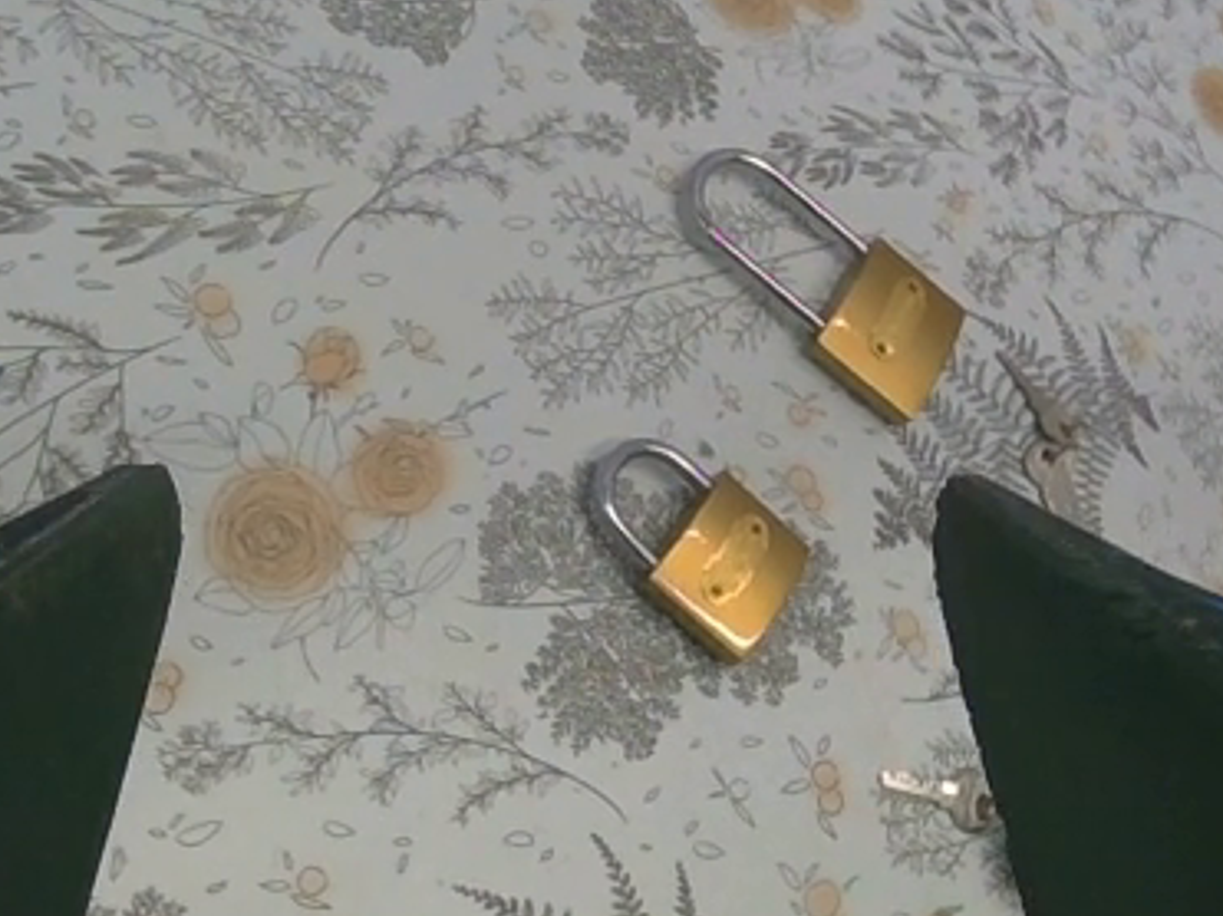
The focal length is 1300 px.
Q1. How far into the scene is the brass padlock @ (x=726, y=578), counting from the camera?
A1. 40 centimetres

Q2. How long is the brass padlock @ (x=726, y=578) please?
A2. 7 centimetres

